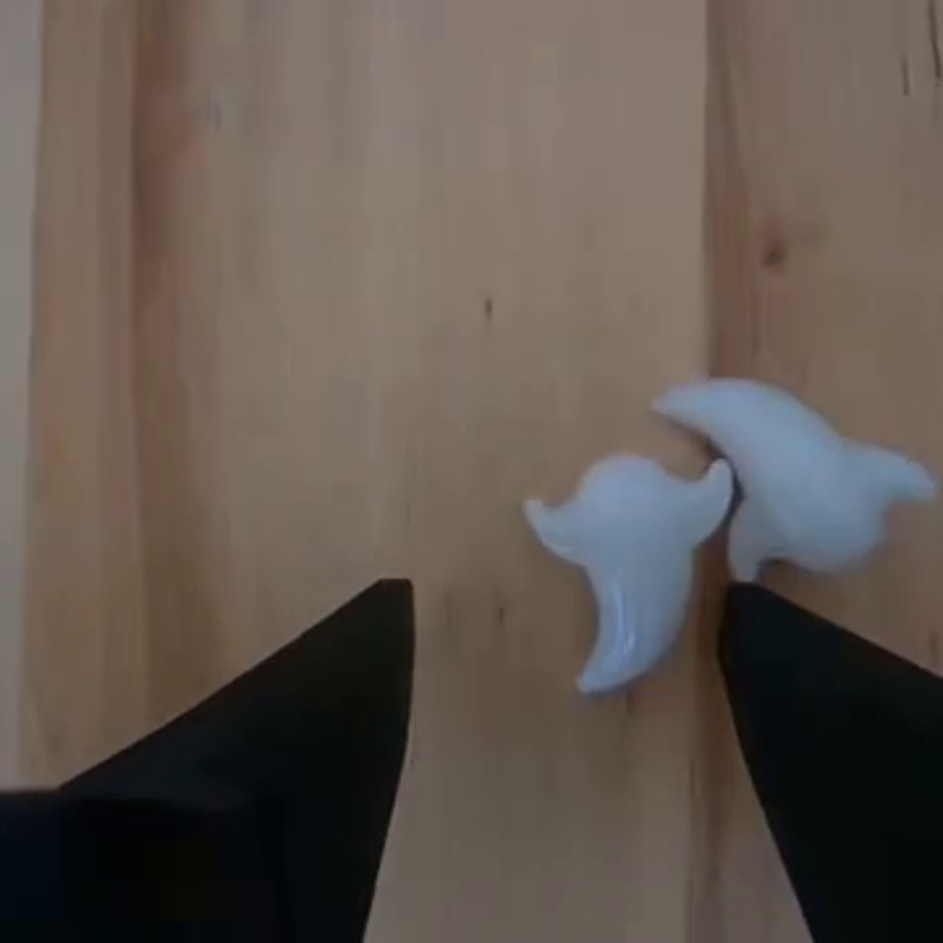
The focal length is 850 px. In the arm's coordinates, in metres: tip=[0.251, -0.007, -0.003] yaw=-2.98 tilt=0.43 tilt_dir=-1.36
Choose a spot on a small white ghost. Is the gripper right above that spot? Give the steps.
Small white ghost: pixel (637, 519)
Going straight down, the gripper lands at: (583, 625)
Gap right in the picture ≈ 0.007 m
Gap up in the picture ≈ 0.014 m
Picture right, in the arm's axes = (cos(yaw), sin(yaw)) = (cos(-2.98), sin(-2.98)) = (-0.987, -0.161)
Picture up, in the arm's axes = (-sin(yaw), cos(yaw)) = (0.161, -0.987)
Move = gap right × picture right + gap up × picture up = 0.007 × (-0.987, -0.161) + 0.014 × (0.161, -0.987) = (-0.005, -0.015) m
Goal = tip + move = (0.251, -0.007) + (-0.005, -0.015) = (0.246, -0.022) m
Distance to move = √((-0.005)² + (-0.015)²) = 0.016 m
Lined up (within 0.02 m)? 0.016 < 0.02, so yes
